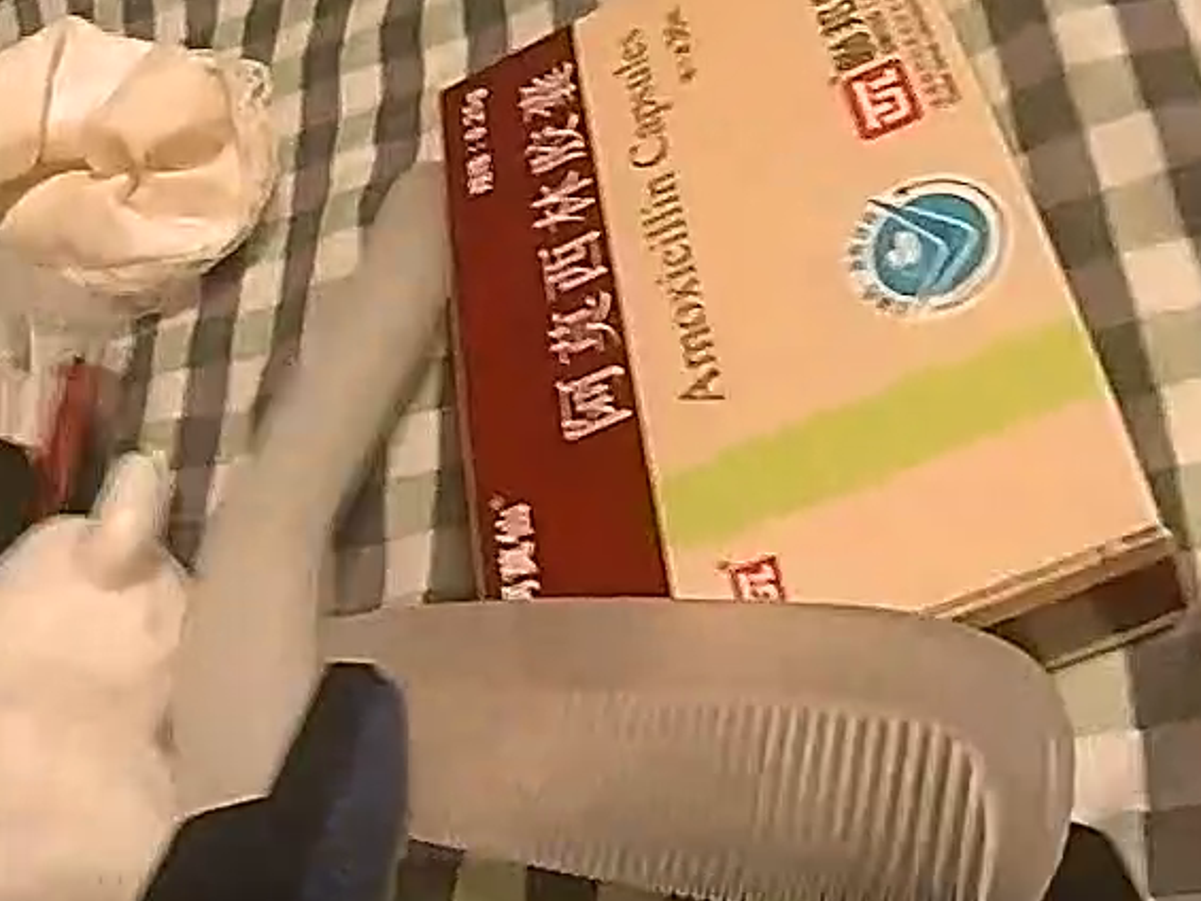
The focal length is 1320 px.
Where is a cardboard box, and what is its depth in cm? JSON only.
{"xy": [770, 332], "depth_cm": 14.3}
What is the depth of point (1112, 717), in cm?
13.6
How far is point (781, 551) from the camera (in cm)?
13.0
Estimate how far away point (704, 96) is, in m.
0.165
